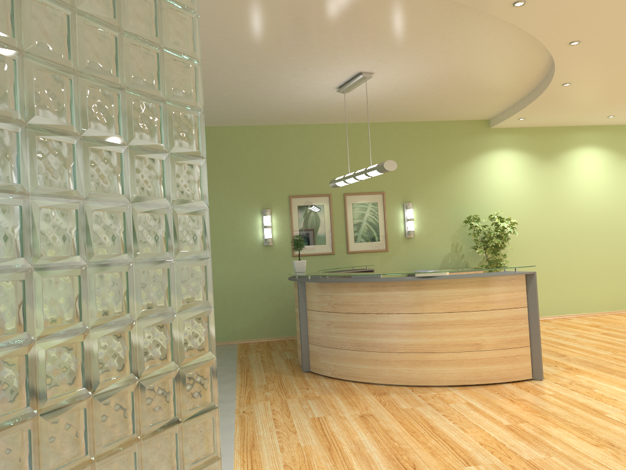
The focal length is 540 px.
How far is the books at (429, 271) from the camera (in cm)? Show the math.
Opposite edges: (416, 271), (439, 271)
True size ≈ 22.6 cm
Apparent size = 439 - 416 = 23 px
Depth = focal length · true size / apparent size = 540 · 22.6 / 23 = 530.6 cm
